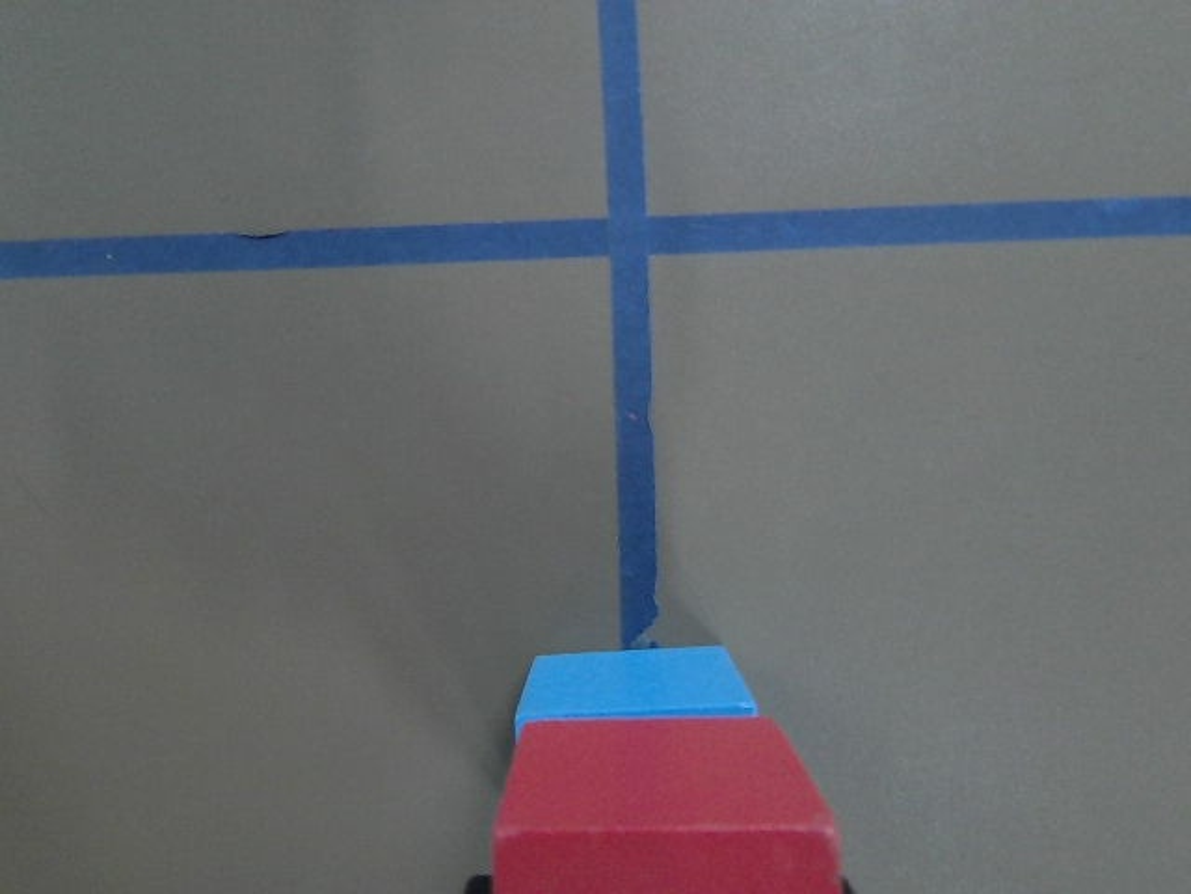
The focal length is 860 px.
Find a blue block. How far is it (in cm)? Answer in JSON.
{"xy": [696, 680], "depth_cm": 19.5}
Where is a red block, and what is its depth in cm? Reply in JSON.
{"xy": [700, 805], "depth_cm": 13.3}
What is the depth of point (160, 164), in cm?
22.8
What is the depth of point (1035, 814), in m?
0.226
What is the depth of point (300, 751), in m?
0.230
